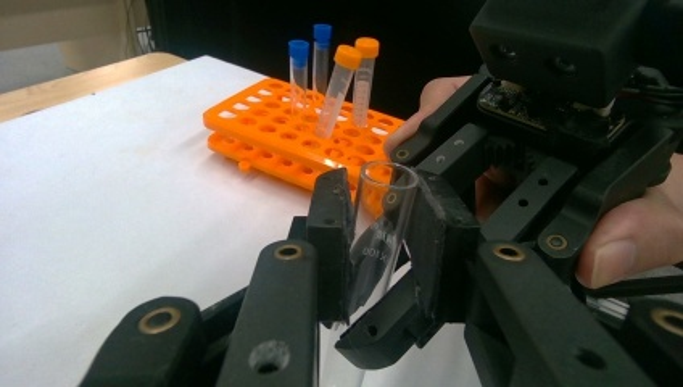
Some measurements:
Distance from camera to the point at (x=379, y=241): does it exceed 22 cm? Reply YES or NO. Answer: NO.
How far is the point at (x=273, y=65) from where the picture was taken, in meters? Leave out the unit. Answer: 1.259
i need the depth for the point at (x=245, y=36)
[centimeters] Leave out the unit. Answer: 127.1
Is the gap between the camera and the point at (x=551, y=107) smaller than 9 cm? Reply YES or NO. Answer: NO.
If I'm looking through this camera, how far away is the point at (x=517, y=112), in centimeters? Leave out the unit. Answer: 12.3
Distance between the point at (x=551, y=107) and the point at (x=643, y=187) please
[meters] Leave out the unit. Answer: 0.037
